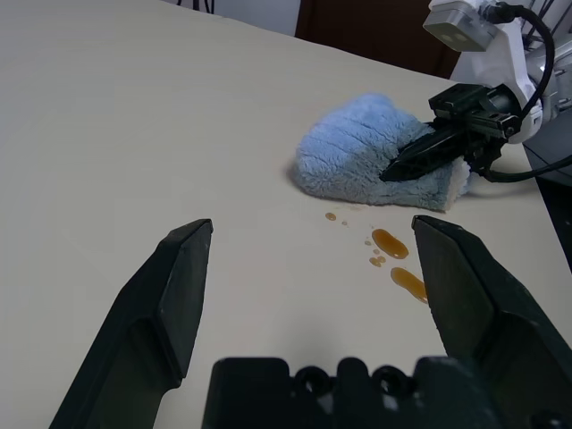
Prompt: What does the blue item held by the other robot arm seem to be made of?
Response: It seems to be made of soft, fluffy fabric.

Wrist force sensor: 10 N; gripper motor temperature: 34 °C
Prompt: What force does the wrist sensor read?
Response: 10 N

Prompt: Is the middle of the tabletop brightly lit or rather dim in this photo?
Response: Rather dim

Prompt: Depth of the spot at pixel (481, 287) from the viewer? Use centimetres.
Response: 8.0 cm.

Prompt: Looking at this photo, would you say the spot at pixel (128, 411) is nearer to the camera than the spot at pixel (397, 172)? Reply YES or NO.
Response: YES.

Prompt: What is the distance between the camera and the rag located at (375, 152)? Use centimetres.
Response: 30.0 cm.

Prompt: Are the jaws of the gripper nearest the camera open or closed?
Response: Wide open

